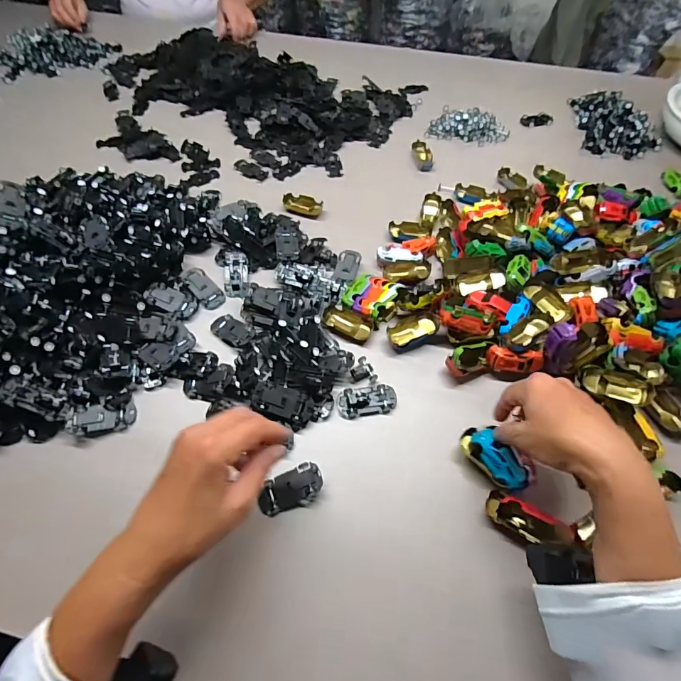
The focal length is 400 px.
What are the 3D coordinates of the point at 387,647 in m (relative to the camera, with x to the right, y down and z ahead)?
(0.043, 0.277, 0.360)

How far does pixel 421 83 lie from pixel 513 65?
0.765 feet

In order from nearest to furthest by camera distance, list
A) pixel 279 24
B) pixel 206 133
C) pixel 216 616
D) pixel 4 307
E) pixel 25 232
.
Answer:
pixel 216 616 < pixel 4 307 < pixel 25 232 < pixel 206 133 < pixel 279 24

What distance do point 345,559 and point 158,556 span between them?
0.646 feet

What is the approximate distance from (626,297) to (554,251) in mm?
106

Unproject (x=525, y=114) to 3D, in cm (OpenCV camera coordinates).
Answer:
(37.1, -45.3, 79.8)

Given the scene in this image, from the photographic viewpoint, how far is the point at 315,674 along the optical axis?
1.143 ft

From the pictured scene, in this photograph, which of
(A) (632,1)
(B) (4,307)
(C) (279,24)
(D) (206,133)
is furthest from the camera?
(C) (279,24)

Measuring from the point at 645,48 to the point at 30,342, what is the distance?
2.47 metres

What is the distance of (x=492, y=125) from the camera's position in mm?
752

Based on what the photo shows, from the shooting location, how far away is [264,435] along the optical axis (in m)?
0.31

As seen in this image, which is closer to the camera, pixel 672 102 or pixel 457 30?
pixel 672 102

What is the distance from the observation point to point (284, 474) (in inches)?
15.70

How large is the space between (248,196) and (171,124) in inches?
10.84

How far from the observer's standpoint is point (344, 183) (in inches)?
26.53

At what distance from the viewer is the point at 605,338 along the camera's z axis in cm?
44.1

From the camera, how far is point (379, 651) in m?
0.36

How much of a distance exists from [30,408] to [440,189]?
63.3 centimetres

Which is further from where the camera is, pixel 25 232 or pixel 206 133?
pixel 206 133

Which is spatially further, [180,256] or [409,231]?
[409,231]

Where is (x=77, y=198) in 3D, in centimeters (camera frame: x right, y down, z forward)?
(-37.7, -20.4, 57.2)

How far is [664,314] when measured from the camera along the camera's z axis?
0.46 meters

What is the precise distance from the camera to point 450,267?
1.801ft
